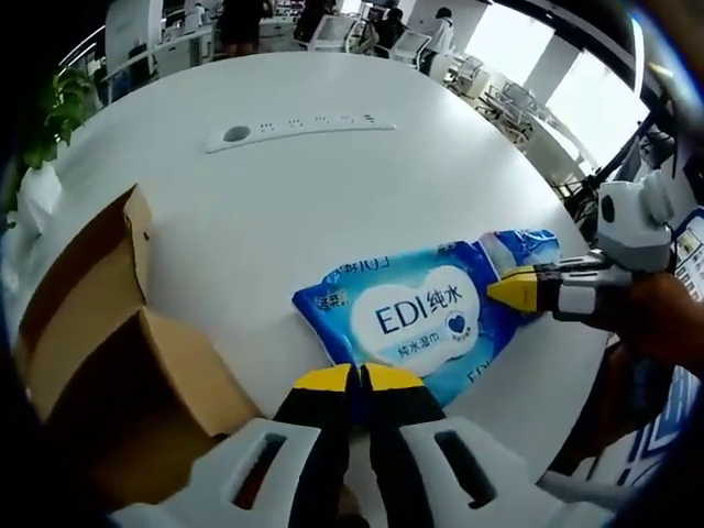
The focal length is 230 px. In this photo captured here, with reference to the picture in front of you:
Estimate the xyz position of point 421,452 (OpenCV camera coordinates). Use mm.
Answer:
(16, 51, 45)

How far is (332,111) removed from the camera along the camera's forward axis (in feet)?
1.080

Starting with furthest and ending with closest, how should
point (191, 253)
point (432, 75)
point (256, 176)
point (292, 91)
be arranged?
point (432, 75) > point (292, 91) > point (256, 176) > point (191, 253)

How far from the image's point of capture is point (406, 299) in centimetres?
16.0

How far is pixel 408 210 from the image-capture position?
254mm

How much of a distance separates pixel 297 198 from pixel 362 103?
0.930ft

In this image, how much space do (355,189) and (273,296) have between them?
14.6cm

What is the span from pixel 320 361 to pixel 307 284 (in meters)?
0.063

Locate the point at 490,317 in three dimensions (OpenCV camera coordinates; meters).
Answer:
(0.111, 0.048, 0.174)

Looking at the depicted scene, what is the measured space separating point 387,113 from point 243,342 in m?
0.425

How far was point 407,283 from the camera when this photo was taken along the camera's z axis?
167 mm

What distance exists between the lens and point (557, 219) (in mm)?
379

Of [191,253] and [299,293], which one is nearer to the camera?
[299,293]

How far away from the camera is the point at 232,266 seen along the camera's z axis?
0.582ft

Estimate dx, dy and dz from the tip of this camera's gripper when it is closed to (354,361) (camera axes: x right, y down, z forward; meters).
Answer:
(-0.001, 0.008, 0.004)

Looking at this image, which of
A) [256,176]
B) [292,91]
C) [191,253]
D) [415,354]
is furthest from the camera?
[292,91]

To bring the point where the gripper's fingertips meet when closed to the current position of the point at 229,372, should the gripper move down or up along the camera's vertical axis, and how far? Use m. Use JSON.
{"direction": "down", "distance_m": 0.032}

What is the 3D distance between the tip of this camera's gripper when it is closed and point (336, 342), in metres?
0.014

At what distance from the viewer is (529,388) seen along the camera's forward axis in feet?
0.604

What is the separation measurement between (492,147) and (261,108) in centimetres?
49.3

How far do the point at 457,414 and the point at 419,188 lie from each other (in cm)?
25.7

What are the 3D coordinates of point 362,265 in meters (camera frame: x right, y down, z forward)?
(0.001, 0.003, 0.162)

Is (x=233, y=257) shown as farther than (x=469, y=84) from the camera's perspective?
No

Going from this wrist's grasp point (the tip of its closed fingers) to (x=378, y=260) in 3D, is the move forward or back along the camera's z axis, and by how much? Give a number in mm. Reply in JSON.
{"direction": "forward", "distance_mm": 45}

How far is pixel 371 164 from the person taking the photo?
0.916 feet

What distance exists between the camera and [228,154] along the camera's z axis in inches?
9.27
